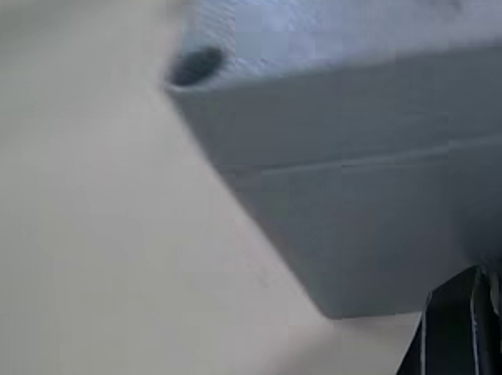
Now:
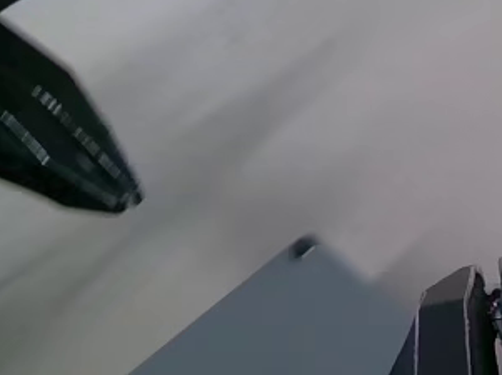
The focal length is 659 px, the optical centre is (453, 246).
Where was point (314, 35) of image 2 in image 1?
out of view
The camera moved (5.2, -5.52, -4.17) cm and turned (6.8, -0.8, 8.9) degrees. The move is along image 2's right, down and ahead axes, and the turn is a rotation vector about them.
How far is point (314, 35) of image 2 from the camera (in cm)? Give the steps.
In image 1: out of view, so can't triangulate
Estimated depth ≈ 31.2 cm
